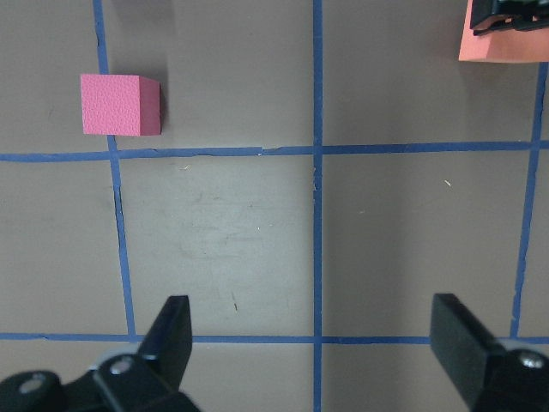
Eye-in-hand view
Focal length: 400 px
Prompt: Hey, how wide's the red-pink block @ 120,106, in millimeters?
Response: Around 82mm

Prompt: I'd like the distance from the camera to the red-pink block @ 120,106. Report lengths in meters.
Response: Around 0.401m

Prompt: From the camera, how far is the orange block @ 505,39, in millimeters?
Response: Around 365mm

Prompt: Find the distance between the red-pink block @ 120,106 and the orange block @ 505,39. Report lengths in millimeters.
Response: Around 371mm

